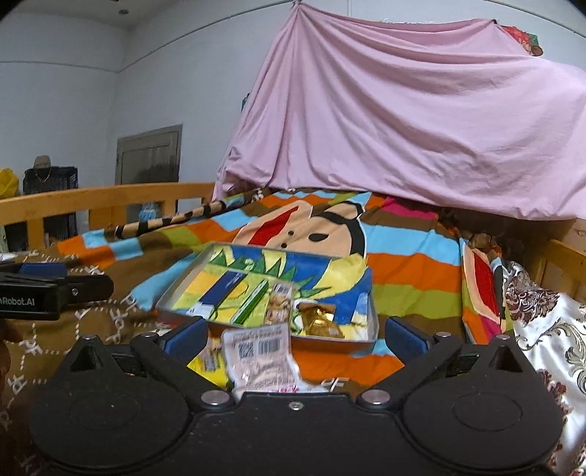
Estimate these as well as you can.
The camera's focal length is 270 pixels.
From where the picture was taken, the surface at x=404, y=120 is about 27 inches away.
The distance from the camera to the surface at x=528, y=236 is 23 inches.
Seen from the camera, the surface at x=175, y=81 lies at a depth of 57 inches.
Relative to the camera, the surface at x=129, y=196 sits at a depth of 26 inches.
